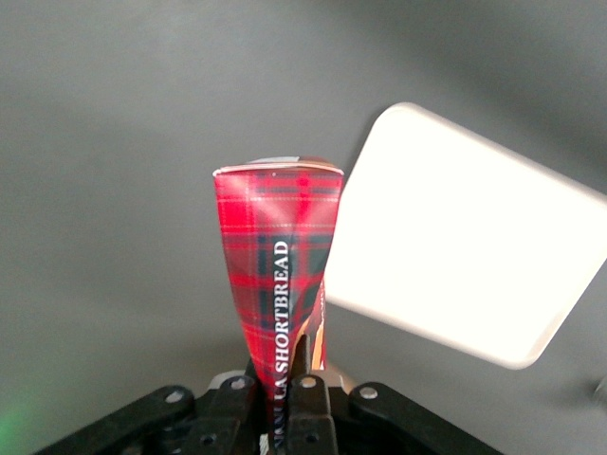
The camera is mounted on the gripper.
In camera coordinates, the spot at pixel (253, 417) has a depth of eleven centimetres.
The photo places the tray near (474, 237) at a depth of fifty centimetres.
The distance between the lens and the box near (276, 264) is eleven centimetres.
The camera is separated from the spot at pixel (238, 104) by forty-three centimetres.
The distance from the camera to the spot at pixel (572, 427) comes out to sixty centimetres.
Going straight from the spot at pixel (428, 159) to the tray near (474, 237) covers thirteen centimetres.
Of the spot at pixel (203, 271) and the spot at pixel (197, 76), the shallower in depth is the spot at pixel (197, 76).
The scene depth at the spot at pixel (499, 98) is forty-five centimetres.
